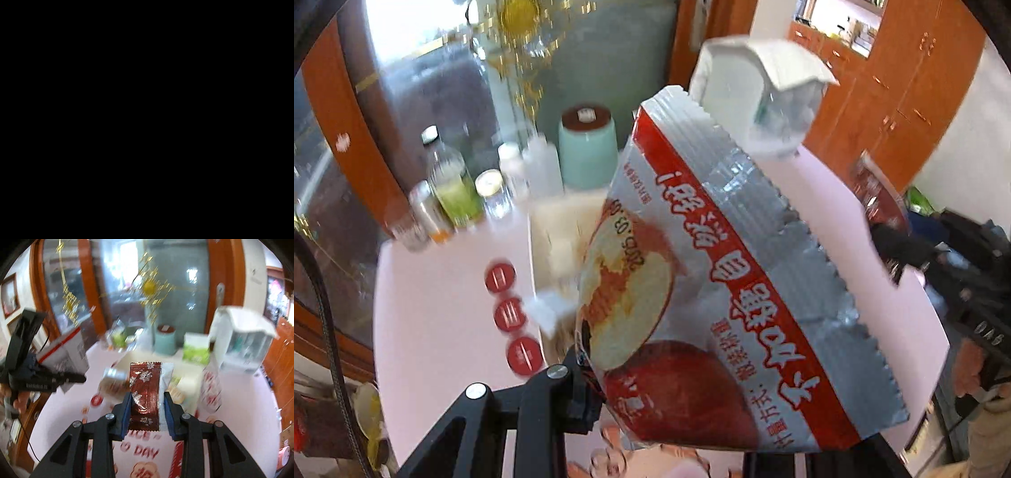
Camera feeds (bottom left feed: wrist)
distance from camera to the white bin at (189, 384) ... 16.3 in
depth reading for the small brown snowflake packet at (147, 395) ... 4.5 in
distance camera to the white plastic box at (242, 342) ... 12.5 in
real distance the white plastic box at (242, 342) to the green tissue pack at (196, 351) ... 8.8 in
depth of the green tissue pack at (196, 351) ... 18.6 in
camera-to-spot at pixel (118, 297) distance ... 20.2 in
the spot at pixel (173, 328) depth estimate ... 19.5 in
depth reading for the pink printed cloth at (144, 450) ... 10.2 in
